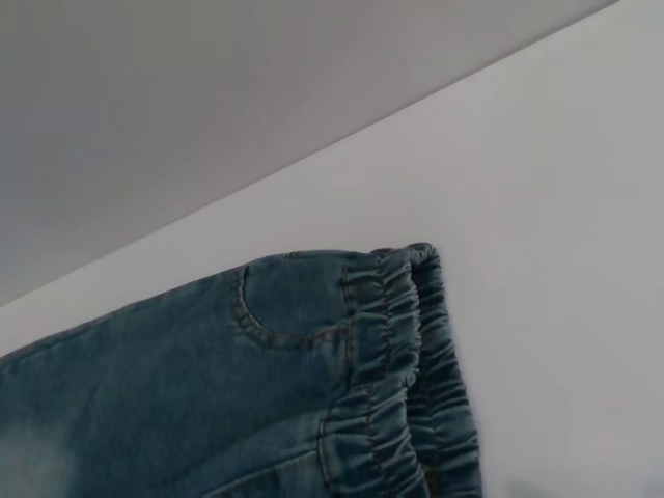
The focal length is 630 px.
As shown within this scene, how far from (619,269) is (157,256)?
0.381 m

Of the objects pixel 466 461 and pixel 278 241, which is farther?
pixel 278 241

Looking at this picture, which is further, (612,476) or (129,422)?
(129,422)

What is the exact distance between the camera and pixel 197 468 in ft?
1.204

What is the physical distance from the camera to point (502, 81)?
465 millimetres

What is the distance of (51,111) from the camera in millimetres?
422

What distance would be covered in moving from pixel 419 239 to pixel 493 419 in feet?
0.448

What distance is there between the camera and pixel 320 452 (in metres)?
0.337

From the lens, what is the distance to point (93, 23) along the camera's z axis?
0.369 meters

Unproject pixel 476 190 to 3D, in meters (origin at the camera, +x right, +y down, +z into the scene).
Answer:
(0.093, -0.041, 0.424)

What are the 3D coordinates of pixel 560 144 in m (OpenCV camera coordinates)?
(0.144, -0.069, 0.410)

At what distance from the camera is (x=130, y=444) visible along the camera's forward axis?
0.449m

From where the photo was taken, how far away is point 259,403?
1.345ft

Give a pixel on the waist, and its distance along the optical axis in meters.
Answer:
(386, 327), 0.381 meters

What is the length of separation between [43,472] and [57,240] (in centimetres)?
19.4

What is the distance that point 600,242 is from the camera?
36.0 centimetres

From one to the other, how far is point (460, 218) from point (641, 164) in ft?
0.365

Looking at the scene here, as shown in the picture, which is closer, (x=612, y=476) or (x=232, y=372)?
(x=612, y=476)
